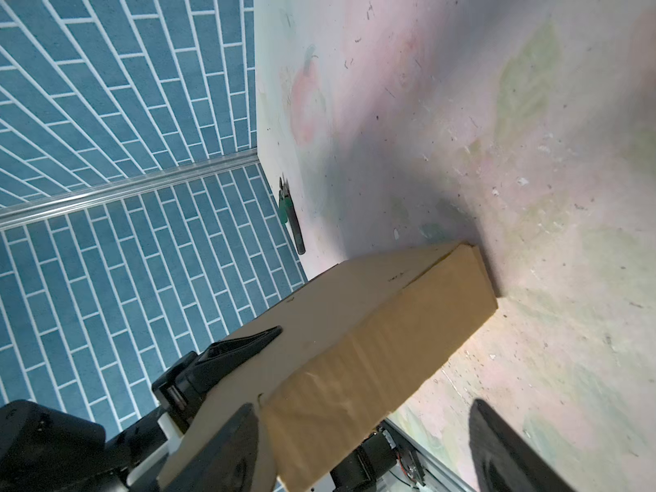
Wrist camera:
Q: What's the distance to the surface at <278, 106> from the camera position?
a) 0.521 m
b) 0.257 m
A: a) 0.521 m
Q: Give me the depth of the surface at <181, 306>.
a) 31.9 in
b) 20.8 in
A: a) 31.9 in
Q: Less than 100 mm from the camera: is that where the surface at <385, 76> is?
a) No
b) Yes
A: a) No
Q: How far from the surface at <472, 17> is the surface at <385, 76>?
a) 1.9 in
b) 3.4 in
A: b) 3.4 in
